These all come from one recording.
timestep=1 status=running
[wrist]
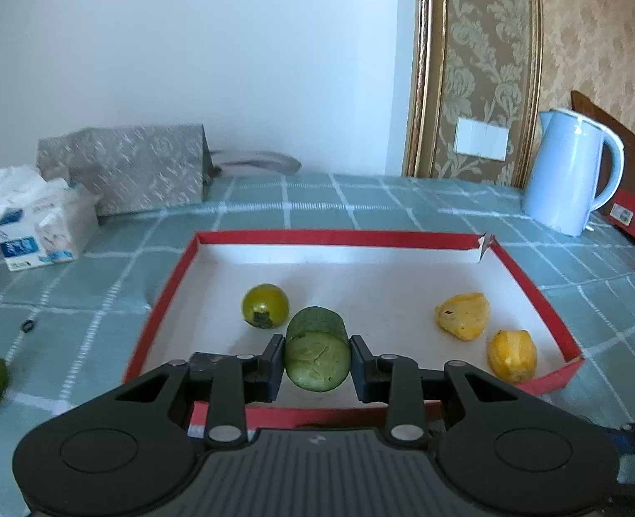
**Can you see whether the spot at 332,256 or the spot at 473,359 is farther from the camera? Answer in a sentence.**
Between the spot at 332,256 and the spot at 473,359, the greater distance from the camera belongs to the spot at 332,256.

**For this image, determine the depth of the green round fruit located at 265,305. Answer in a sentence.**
From the viewpoint of this photo, the green round fruit located at 265,305 is 21.4 cm away.

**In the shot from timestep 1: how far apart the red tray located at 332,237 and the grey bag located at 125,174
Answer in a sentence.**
The red tray located at 332,237 and the grey bag located at 125,174 sit about 32.3 cm from each other.

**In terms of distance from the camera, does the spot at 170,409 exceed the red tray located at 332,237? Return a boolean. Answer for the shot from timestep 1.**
false

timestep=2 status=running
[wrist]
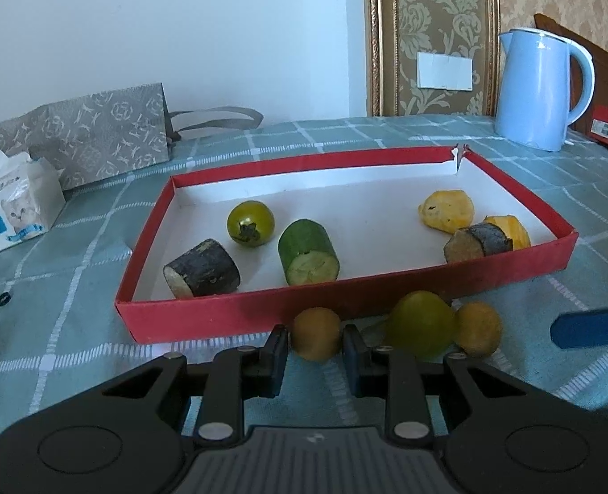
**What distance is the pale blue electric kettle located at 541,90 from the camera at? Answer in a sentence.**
The depth of the pale blue electric kettle located at 541,90 is 45.3 cm.

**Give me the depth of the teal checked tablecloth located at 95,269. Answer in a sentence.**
In this image, the depth of the teal checked tablecloth located at 95,269 is roughly 24.2 cm.

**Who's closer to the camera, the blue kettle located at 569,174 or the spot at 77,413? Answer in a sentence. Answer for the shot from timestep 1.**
Between the blue kettle located at 569,174 and the spot at 77,413, the one more in the foreground is the spot at 77,413.

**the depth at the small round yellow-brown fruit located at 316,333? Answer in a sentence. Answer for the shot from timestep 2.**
The z-distance from the camera to the small round yellow-brown fruit located at 316,333 is 14.8 cm.

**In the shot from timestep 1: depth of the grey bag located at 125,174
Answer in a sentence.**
The grey bag located at 125,174 is at a depth of 38.2 cm.

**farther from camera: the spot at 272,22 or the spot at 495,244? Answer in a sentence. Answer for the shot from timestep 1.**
As for the spot at 272,22 and the spot at 495,244, the farther away is the spot at 272,22.

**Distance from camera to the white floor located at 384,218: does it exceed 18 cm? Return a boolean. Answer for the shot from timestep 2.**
true

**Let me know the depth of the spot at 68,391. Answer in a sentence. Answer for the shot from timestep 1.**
Judging by eye, the spot at 68,391 is 15.6 cm from the camera.

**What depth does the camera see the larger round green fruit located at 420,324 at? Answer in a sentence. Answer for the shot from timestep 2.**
Seen from the camera, the larger round green fruit located at 420,324 lies at a depth of 14.7 cm.

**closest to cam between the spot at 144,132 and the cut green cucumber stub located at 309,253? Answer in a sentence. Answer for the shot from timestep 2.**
Weighing the spot at 144,132 against the cut green cucumber stub located at 309,253 for camera distance, the nearer is the cut green cucumber stub located at 309,253.

